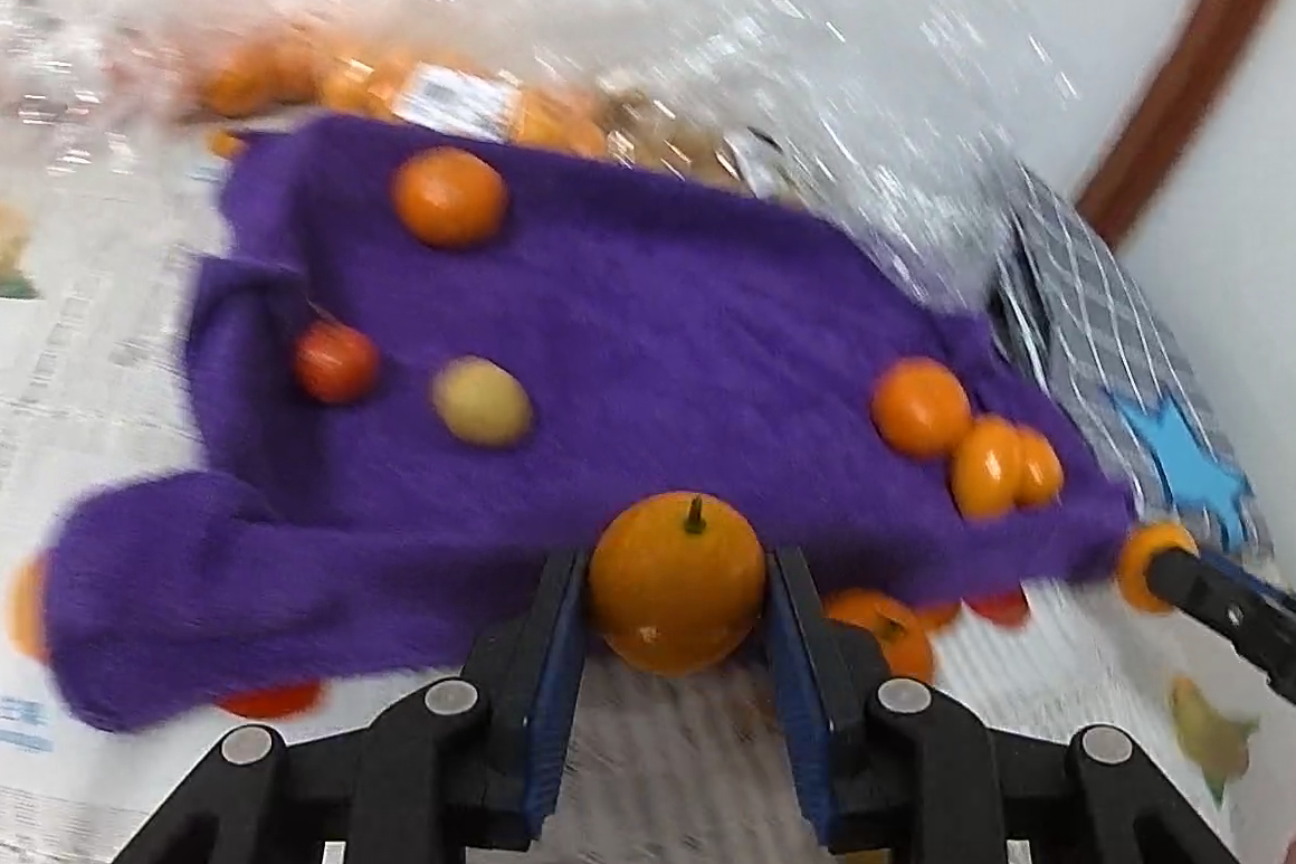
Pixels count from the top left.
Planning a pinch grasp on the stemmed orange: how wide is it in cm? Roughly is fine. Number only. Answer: 3
